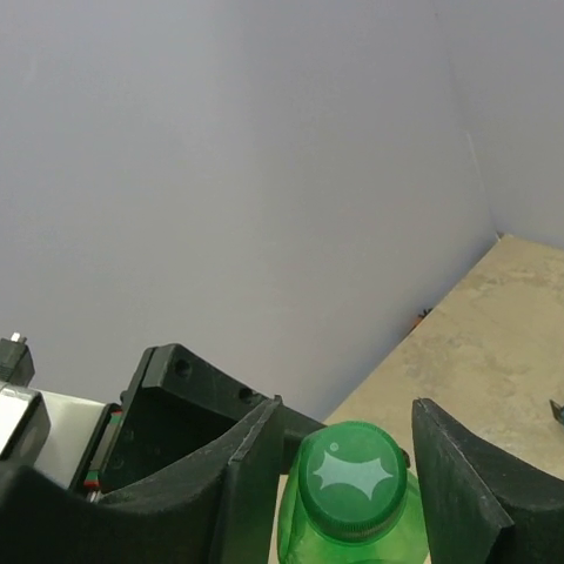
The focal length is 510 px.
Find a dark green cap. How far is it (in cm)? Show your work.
Pixel: (351, 467)
Opposite edges: (299, 481), (405, 481)
Apparent size = 405 − 299 = 106 px
Actual size ≈ 2.8 cm
Distance from the camera = focal length × actual size / apparent size = 510 × 2.8 / 106 = 13.5 cm
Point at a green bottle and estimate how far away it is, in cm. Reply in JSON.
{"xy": [351, 505], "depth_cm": 12.8}
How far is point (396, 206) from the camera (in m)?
0.776
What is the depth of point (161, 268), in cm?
59.6
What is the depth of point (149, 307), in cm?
60.2
